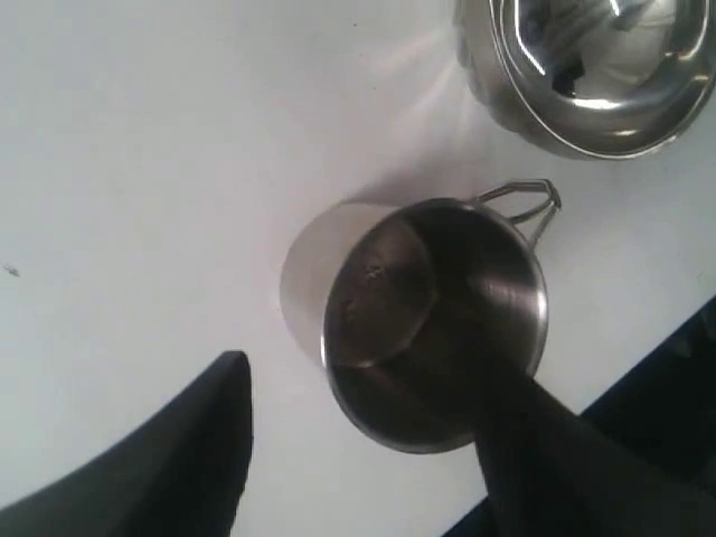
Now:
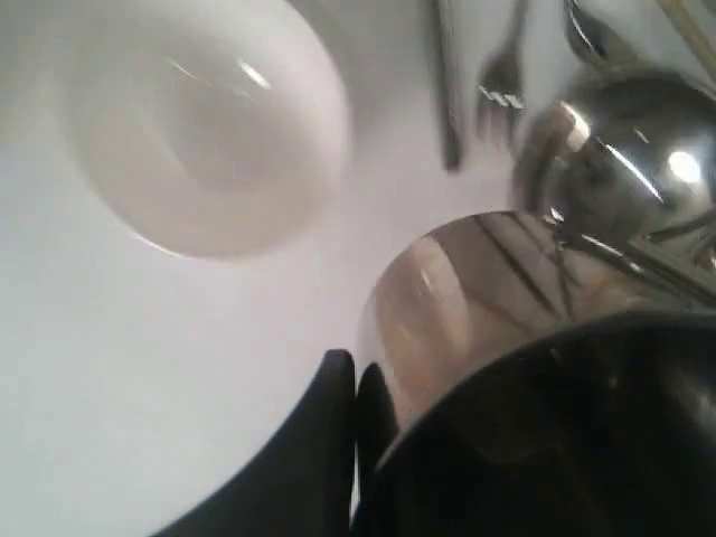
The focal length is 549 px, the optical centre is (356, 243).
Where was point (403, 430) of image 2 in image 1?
on the gripper
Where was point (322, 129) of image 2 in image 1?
out of view
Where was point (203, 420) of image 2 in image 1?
out of view
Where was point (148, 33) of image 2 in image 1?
out of view
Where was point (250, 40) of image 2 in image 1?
out of view
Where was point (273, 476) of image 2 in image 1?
on the gripper
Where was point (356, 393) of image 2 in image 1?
on the gripper
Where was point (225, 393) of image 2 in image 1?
[34, 81]
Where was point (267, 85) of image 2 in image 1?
out of view
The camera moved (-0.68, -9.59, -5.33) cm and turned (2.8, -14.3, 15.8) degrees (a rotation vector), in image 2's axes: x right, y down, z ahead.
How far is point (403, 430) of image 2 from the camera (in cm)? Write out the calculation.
In image 1: it moves with the camera, so can't triangulate
Estimated depth ≈ 8.3 cm
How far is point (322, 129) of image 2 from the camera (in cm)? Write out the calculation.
In image 1: out of view, so can't triangulate
Estimated depth ≈ 28.0 cm
